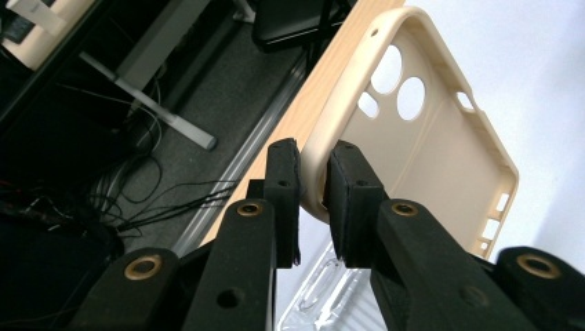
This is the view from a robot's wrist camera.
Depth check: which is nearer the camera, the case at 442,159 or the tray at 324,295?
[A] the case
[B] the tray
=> A
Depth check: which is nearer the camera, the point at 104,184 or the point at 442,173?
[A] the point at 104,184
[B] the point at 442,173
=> B
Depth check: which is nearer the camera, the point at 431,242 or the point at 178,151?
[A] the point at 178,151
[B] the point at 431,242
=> B
